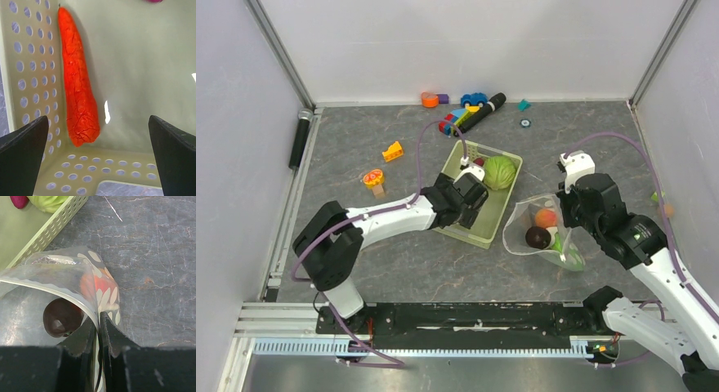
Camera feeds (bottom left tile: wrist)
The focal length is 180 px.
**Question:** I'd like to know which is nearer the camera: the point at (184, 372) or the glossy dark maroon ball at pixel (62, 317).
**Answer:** the point at (184, 372)

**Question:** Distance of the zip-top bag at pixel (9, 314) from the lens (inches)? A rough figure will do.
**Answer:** 13 inches

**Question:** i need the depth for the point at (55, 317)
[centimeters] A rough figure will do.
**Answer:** 27 centimeters

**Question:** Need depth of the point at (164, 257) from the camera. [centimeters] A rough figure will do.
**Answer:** 37 centimeters

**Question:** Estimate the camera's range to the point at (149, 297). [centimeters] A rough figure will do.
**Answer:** 36 centimeters

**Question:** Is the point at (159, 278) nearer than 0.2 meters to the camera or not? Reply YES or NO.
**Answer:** NO

